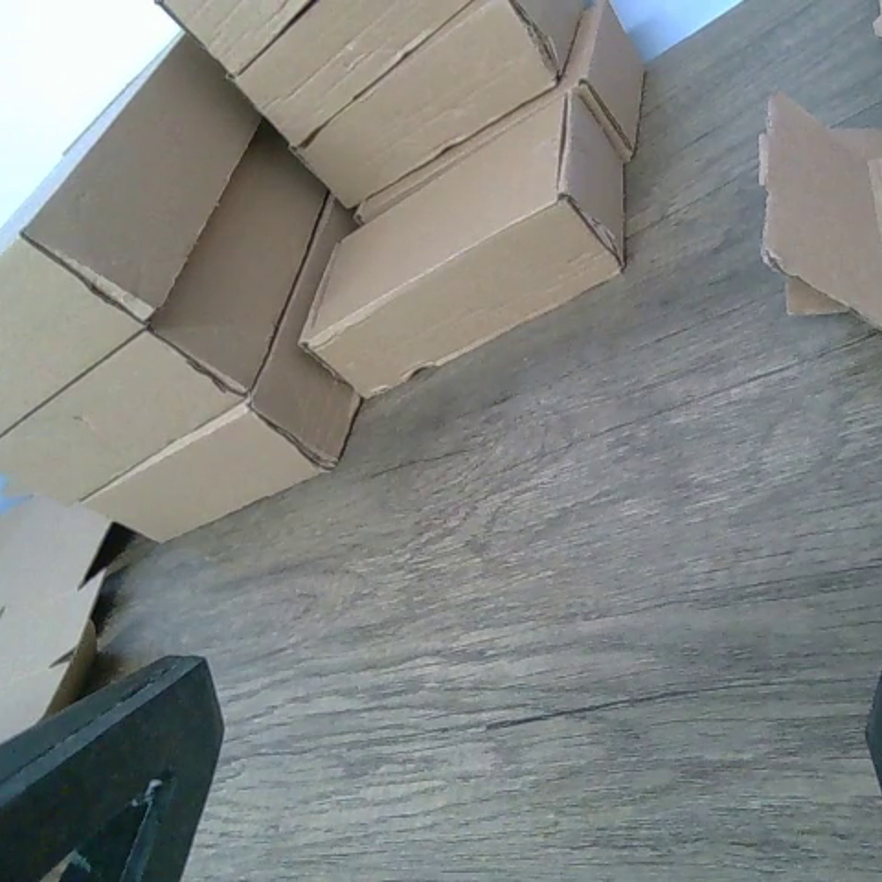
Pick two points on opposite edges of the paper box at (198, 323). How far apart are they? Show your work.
Real span: about 26.2 cm
Edges: (52, 494), (319, 184)
Span in the image = sqrt((319 - 52)^2 + (494 - 184)^2) = 409 px
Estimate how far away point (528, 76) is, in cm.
38.3
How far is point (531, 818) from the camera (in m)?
0.222
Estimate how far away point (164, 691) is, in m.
0.088
